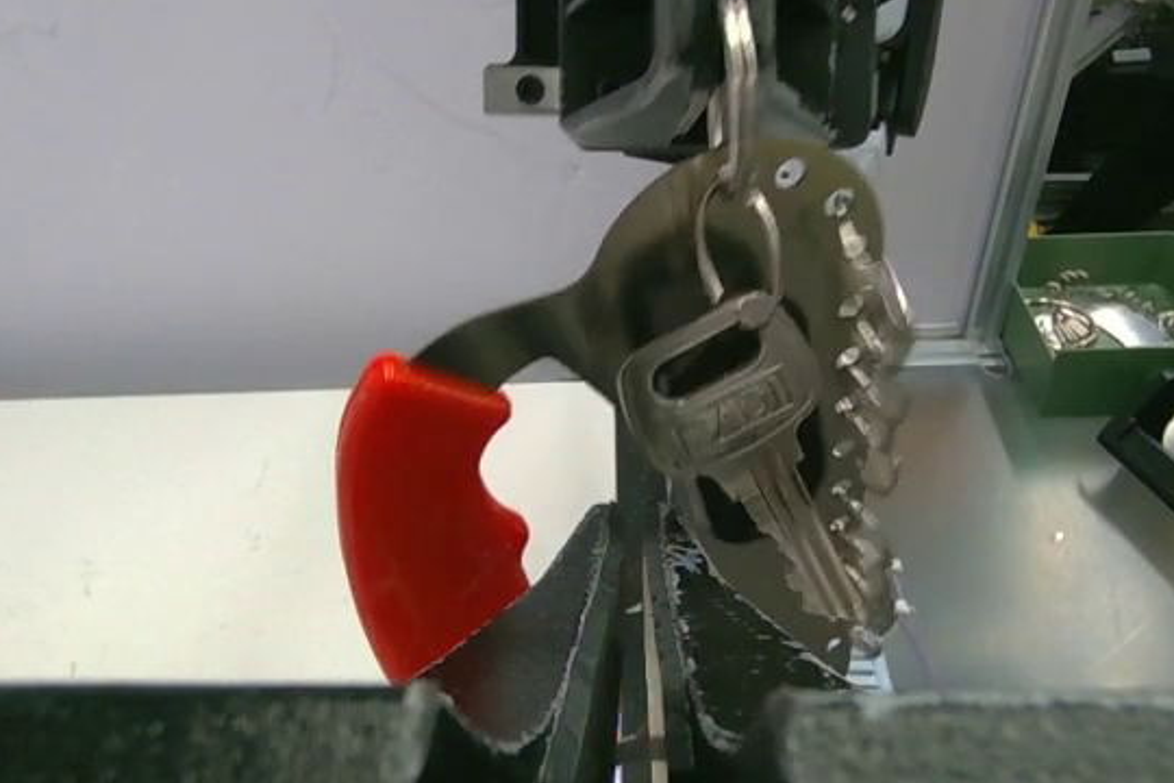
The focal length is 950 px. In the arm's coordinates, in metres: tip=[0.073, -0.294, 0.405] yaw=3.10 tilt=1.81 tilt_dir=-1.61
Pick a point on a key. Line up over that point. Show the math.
Key: at (729, 453)
Spot straight below the gripper: below the picture
Error right in the picture ≈ 0.015 m
Error up in the picture ≈ 0.020 m
Picture right, in the arm's axes = (cos(yaw), sin(yaw)) = (cos(3.10), sin(3.10)) = (-0.999, 0.042)
Picture up, in the arm's axes = (-sin(yaw), cos(yaw)) = (-0.042, -0.999)
Move = error right * picture right + error up * picture up = 0.015 * (-0.999, 0.042) + 0.020 * (-0.042, -0.999) = (-0.016, -0.019) m
Target = tip + move = (0.073, -0.294) + (-0.016, -0.019) = (0.057, -0.313) m
Length of the move = sqrt((-0.016)^2 + (-0.019)^2) = 0.025 m
Lined up already (within 0.02 m)? 0.025 >= 0.02, so no
